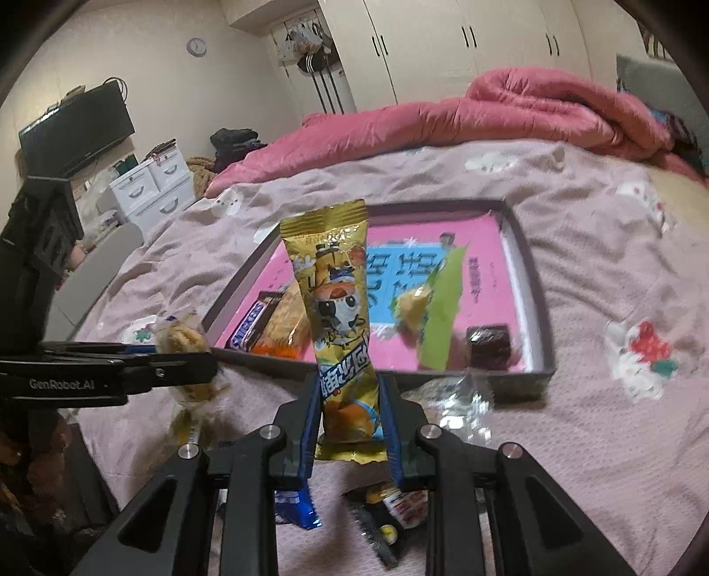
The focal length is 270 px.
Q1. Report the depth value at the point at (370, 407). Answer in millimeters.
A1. 108

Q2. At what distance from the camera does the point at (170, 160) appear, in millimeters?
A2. 1180

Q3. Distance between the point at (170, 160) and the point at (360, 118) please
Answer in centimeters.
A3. 125.8

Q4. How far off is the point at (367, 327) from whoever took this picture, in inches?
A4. 4.2

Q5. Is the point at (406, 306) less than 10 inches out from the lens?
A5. yes

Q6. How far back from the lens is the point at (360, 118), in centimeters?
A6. 68.7

